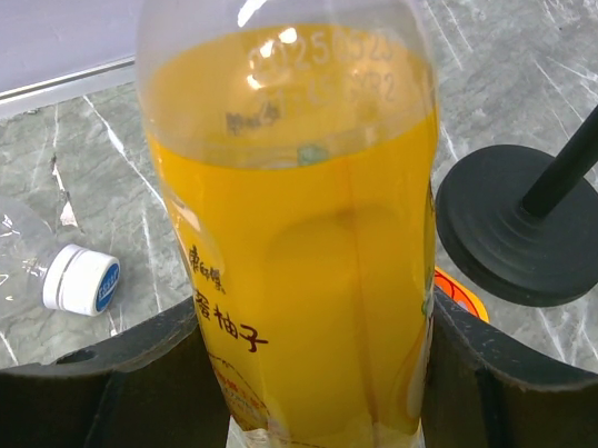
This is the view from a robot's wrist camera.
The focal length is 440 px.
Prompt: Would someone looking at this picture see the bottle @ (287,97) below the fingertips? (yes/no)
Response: No.

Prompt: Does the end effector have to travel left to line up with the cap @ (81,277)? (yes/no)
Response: Yes.

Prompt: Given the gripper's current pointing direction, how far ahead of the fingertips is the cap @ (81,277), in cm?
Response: 2.5

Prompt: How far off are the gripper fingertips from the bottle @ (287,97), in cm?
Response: 9.5

